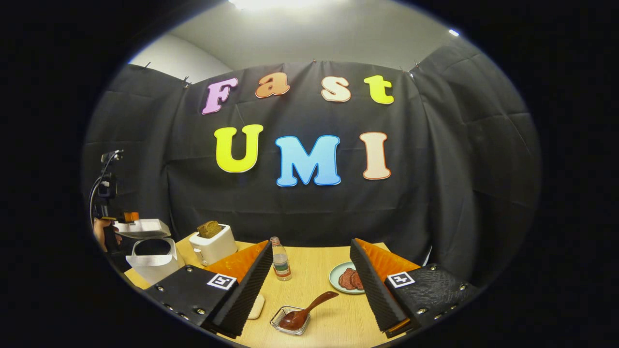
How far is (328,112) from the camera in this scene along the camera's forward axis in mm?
800

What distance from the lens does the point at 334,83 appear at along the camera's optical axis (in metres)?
0.80

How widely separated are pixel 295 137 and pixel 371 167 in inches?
17.52

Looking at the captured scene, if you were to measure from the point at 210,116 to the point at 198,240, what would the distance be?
2.731 feet

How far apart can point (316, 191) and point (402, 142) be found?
57.9 cm

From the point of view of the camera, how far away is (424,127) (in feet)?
2.39

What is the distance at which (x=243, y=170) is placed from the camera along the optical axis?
0.82 m

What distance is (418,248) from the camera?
69.5cm

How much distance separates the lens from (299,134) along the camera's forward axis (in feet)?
2.66

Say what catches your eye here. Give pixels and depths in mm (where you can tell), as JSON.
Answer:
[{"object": "small clear dish", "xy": [277, 319]}, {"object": "table", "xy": [319, 270], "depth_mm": 507}]

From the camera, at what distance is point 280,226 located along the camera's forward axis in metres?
0.81

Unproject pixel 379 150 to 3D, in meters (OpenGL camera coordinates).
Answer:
(0.369, 0.165, -0.774)

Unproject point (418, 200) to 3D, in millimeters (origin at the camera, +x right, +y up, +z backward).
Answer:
(609, -151, -727)

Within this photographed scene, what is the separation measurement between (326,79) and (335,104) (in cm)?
23.4

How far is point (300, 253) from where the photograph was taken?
64.3 centimetres
